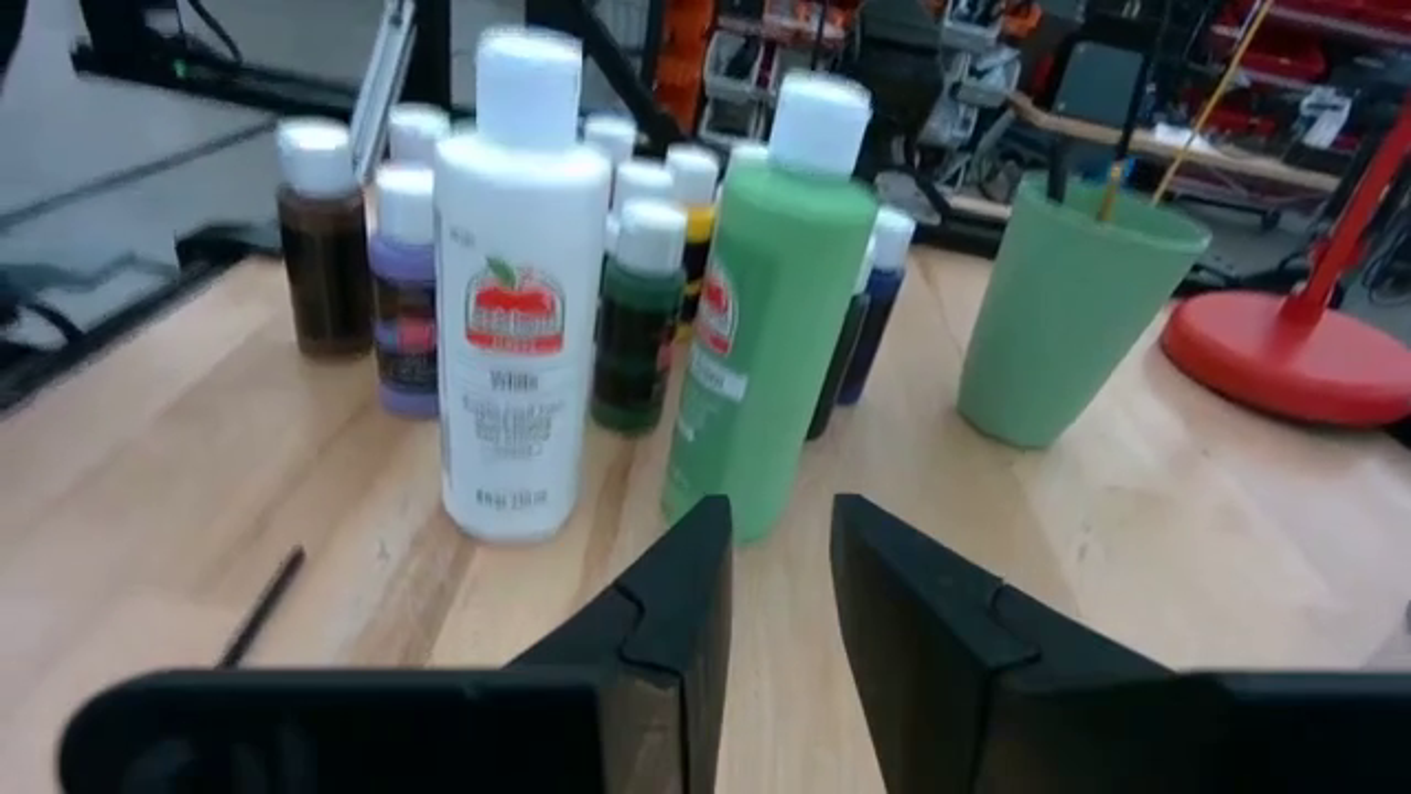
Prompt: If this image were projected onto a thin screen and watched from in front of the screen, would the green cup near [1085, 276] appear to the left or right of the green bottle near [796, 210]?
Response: right

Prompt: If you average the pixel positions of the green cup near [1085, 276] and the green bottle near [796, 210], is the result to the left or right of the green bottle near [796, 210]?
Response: right

